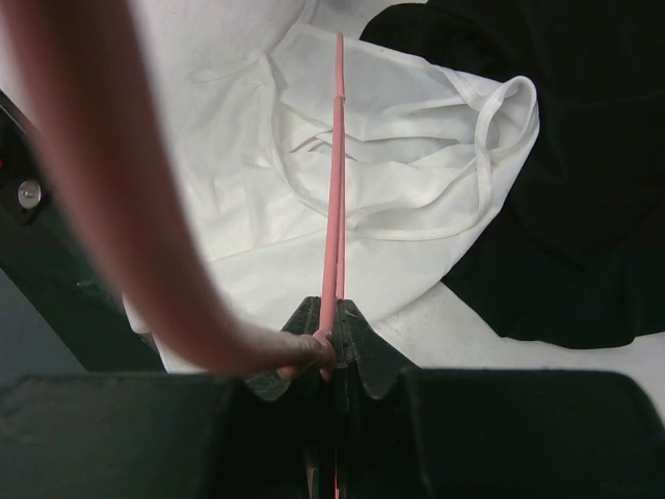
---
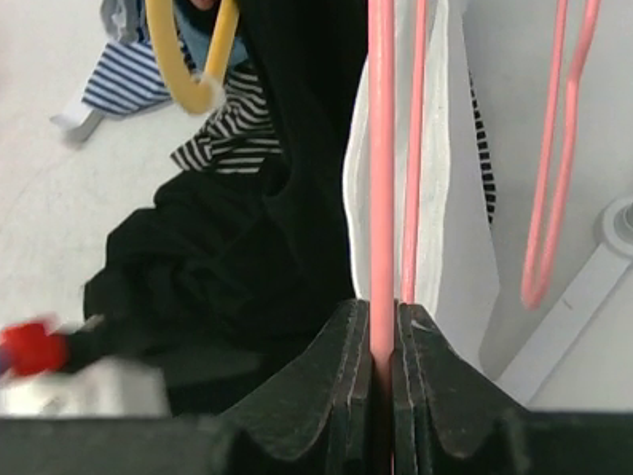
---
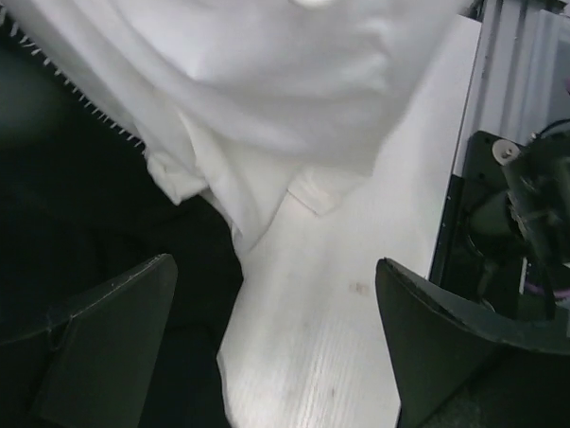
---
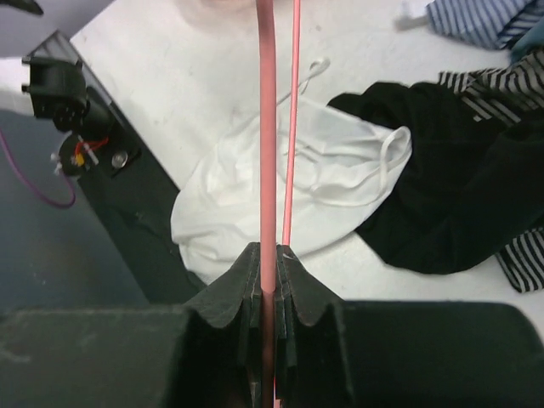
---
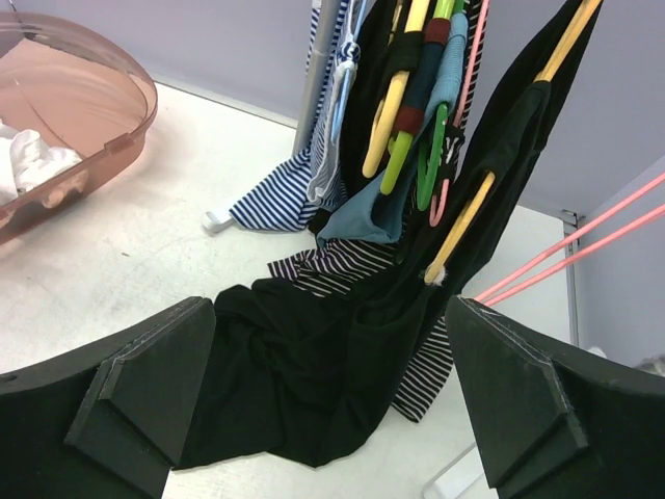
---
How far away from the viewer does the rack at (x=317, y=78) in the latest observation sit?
About 0.533 m
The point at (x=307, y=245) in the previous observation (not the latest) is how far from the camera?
About 0.436 m
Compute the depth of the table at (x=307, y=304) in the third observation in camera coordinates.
About 0.309 m
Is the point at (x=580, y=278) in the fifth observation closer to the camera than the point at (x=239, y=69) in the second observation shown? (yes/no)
No
